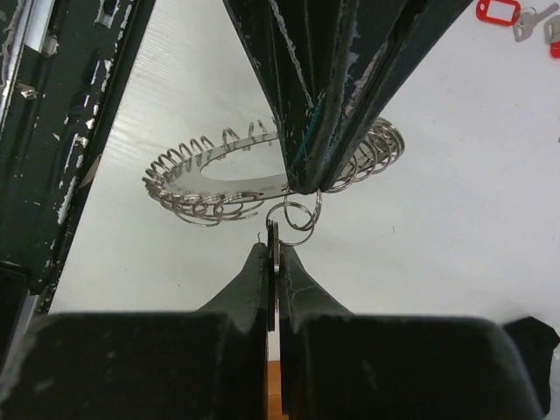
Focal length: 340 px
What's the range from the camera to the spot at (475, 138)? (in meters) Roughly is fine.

Roughly 0.37 m from the viewpoint.

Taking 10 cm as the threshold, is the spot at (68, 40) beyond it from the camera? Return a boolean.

true

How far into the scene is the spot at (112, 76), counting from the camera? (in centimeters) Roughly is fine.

Estimated at 27 cm.

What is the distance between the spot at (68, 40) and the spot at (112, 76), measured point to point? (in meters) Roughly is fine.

Close to 0.04 m.

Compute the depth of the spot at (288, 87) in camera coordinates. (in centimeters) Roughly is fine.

Roughly 10 cm from the viewpoint.

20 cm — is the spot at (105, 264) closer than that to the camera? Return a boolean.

false

